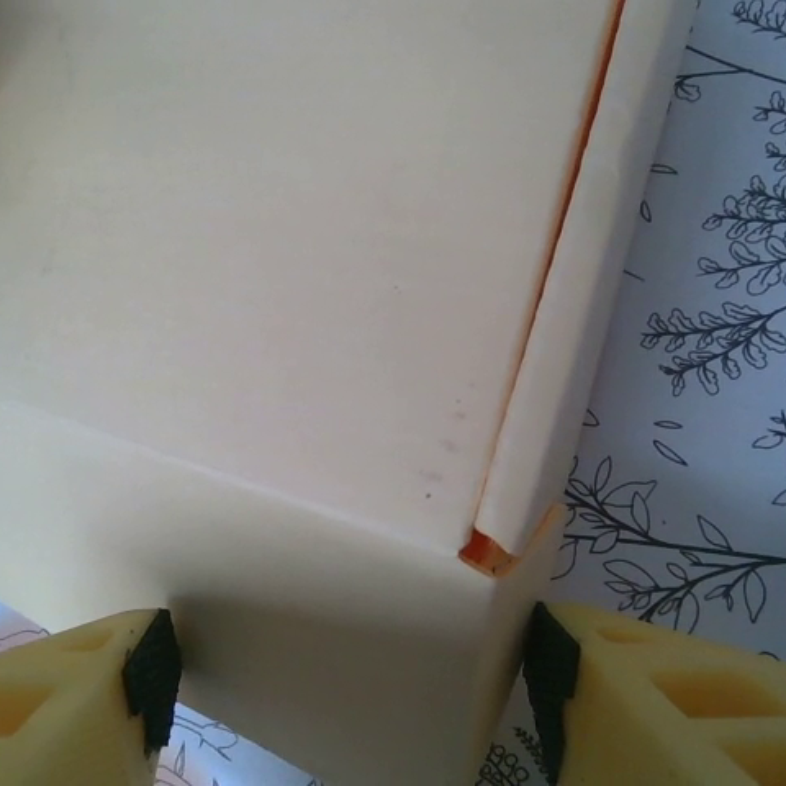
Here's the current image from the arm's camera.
The lateral move that lines the hand up with the paper box at 243,246 is 1.6 centimetres to the left.
Only counting the approach direction, the paper box at 243,246 is forward of the fingertip plane by 2.6 centimetres.
The up/down offset of the paper box at 243,246 from the tool axis, in the gripper's frame, is 5.1 centimetres up.
